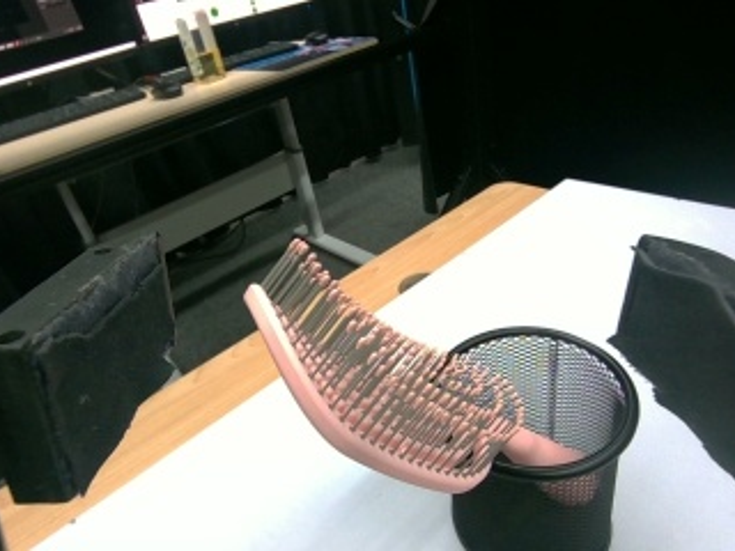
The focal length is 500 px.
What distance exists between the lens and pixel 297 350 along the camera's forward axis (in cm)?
14.0

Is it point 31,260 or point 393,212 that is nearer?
point 31,260

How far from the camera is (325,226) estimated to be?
203.6cm

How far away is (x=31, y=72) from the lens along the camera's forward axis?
123.1 cm

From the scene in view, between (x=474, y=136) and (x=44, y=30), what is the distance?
3.748 ft

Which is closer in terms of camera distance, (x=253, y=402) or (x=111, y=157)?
(x=253, y=402)

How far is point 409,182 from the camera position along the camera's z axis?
2221 mm

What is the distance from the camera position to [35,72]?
1237 millimetres

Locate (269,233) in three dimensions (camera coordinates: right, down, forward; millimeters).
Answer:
(-417, -181, 2126)

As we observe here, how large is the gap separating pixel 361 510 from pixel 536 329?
0.152 meters

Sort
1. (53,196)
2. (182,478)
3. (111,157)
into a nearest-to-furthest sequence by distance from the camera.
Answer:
(182,478) → (111,157) → (53,196)

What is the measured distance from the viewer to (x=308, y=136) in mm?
2266

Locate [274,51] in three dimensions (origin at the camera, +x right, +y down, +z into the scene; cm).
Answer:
(-27.1, -65.1, 144.2)

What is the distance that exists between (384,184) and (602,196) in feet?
5.762

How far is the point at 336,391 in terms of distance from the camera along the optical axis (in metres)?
0.142

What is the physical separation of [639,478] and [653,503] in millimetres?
16

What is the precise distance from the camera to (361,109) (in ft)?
7.792
